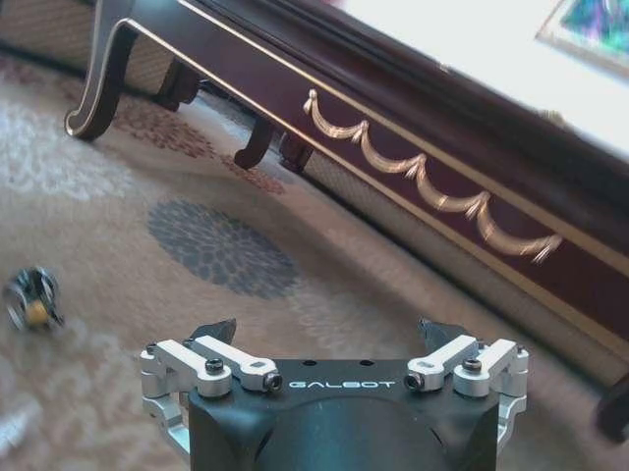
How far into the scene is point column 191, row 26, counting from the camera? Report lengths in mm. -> 772 mm
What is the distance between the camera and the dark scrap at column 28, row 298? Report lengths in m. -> 0.411 m
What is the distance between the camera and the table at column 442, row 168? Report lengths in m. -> 0.585 m
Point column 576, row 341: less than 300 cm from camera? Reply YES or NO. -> YES
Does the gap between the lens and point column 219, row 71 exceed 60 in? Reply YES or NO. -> NO
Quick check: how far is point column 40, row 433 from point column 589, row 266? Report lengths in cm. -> 66.0 cm
